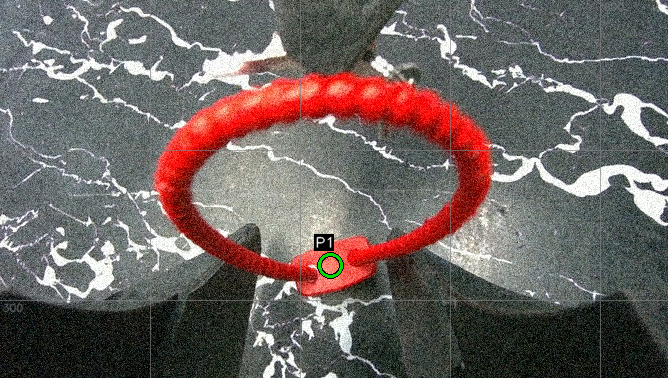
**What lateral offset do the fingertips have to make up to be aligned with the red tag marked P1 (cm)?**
0.4 cm right.

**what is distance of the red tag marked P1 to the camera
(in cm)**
About 13.7 cm.

